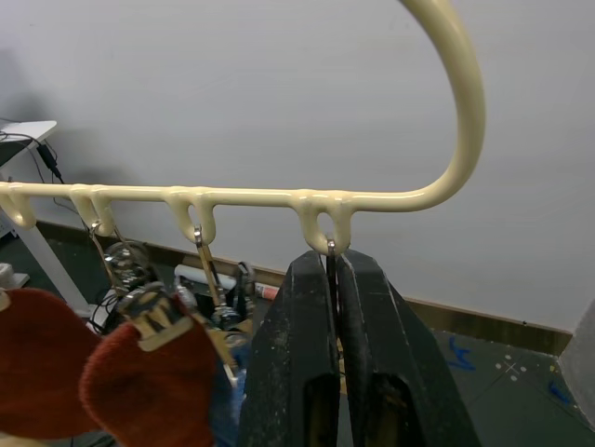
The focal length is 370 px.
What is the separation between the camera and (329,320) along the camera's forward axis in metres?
0.068

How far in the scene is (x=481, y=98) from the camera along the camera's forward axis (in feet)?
0.231

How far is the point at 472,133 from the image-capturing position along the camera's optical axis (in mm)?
73

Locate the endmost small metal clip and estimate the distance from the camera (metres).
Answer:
(330,250), 0.095 metres

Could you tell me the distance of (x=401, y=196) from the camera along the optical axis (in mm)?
91

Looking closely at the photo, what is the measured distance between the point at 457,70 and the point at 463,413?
0.198 feet

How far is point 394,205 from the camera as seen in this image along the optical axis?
0.304 ft

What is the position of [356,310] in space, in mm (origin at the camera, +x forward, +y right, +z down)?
(72, 12, 18)

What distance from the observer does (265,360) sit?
0.063m

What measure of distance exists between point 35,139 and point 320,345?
1.066m

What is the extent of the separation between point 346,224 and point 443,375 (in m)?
0.044

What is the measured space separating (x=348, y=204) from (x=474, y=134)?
34 millimetres

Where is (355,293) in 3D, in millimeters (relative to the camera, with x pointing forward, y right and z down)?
(75, 12, 15)

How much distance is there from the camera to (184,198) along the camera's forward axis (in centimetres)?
10.9

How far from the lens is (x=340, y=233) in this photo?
0.314 ft

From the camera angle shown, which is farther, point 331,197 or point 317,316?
point 331,197
